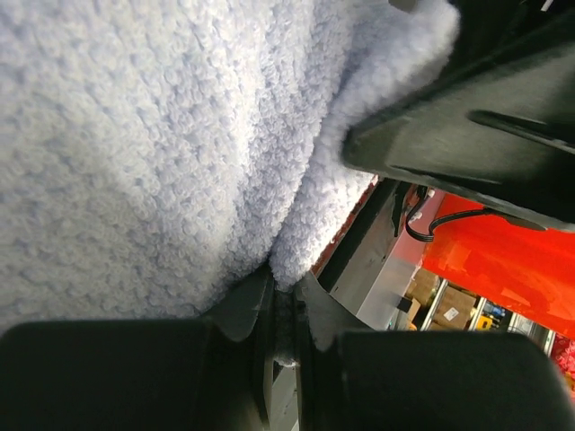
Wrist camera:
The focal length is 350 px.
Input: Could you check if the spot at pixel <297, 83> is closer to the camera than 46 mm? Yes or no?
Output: No
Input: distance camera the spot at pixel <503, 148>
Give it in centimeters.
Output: 10.6
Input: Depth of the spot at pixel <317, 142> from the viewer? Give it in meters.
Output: 0.111
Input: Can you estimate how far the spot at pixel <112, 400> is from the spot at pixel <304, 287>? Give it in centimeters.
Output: 7.7
